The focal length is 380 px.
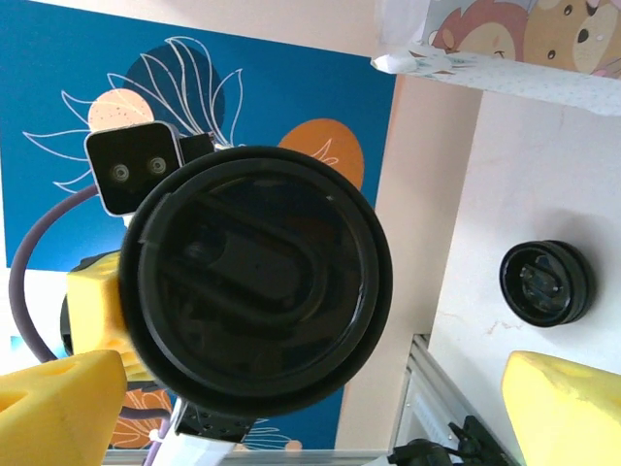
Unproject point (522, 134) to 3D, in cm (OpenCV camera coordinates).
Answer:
(28.6, -13.2, 50.5)

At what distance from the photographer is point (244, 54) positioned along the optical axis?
0.591 metres

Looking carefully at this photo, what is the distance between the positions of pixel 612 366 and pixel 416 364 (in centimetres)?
41.0

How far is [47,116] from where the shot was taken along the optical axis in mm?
573

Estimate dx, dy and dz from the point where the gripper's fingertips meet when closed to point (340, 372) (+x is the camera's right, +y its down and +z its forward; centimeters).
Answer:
(0.8, 1.0, 2.4)

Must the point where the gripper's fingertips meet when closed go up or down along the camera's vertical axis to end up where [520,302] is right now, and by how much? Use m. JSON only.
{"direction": "down", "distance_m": 0.045}

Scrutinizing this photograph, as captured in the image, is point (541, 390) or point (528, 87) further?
point (528, 87)

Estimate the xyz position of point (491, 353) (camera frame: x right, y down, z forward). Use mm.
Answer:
(255, 168, 527)

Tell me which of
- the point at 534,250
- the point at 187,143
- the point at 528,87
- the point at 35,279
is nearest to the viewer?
the point at 187,143

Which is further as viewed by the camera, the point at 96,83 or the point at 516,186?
the point at 96,83

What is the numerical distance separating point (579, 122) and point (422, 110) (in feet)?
0.894

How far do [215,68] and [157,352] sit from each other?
571 millimetres

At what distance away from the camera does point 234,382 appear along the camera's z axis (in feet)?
0.353

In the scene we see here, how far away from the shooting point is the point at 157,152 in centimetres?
19.0

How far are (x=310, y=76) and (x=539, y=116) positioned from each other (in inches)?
13.22

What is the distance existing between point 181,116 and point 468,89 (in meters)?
0.484

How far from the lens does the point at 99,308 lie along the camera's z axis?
11.1 cm

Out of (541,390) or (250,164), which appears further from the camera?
(250,164)

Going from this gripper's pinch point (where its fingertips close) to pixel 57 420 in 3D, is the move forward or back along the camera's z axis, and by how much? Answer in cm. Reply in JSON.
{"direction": "back", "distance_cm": 2.2}

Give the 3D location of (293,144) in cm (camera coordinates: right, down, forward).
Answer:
(-2.5, -14.7, 63.3)

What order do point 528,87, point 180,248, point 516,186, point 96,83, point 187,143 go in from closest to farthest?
point 180,248 < point 187,143 < point 528,87 < point 516,186 < point 96,83

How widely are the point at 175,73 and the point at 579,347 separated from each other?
25.10 inches

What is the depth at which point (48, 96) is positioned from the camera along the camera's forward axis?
1.859ft

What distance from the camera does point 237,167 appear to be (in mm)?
114

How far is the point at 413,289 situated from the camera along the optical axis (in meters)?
0.731

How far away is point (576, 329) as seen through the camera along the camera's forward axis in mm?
397

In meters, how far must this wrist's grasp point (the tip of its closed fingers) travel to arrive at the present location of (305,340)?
0.021
